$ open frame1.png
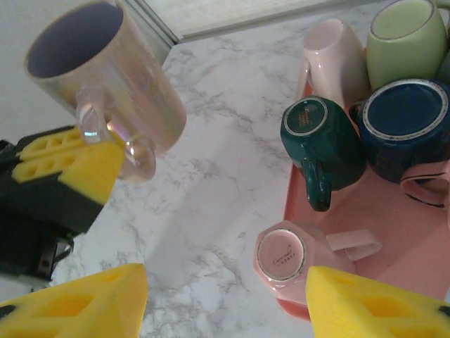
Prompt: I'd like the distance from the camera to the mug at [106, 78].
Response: 18.5 centimetres

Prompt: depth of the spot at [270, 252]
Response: 25.2 centimetres

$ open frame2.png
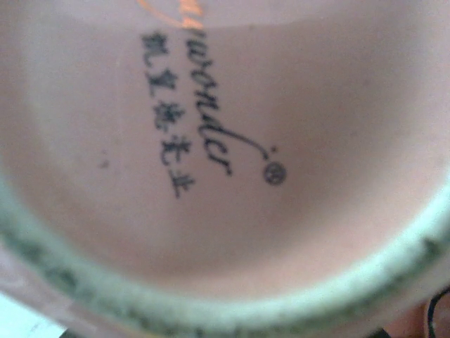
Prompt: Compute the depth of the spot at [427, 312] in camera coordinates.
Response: 13.8 centimetres

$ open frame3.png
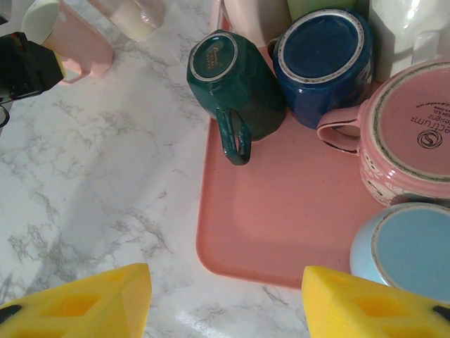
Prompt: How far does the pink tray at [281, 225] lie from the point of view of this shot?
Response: 29.7 centimetres

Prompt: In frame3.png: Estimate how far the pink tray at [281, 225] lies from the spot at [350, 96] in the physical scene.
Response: 14.5 centimetres

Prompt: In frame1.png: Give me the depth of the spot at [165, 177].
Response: 56.6 centimetres

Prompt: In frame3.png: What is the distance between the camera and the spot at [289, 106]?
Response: 29.0 centimetres

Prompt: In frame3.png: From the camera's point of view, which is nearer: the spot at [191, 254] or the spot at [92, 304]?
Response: the spot at [92, 304]

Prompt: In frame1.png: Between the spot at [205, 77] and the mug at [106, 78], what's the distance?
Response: 47.8 centimetres

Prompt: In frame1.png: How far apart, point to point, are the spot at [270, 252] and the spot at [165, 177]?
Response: 36.0 centimetres

